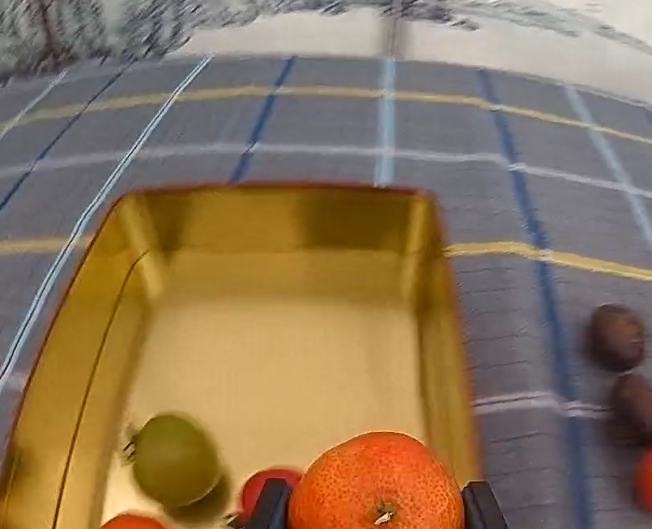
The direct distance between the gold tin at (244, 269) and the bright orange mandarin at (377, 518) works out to 210 mm.
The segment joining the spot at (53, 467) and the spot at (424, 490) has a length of 175 mm.
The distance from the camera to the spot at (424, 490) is 93 mm.
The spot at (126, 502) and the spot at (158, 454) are 42 mm apart.
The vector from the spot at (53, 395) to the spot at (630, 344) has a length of 283 mm.
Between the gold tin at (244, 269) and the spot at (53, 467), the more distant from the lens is the gold tin at (244, 269).
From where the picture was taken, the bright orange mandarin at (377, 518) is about 88 mm away.
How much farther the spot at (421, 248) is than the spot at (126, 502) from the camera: 86 mm.
